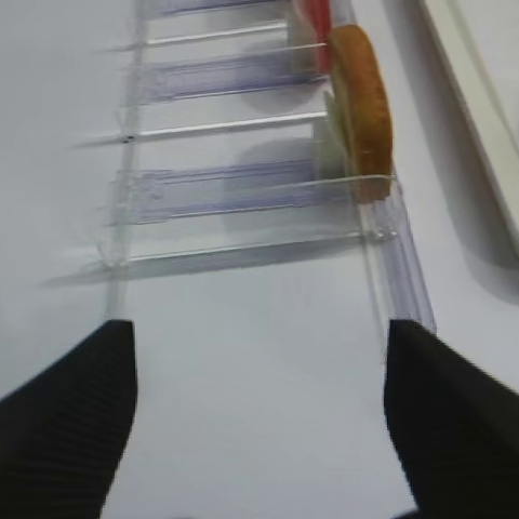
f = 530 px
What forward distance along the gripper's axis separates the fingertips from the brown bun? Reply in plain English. I'd say 0.169 m.
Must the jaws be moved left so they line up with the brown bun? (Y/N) N.
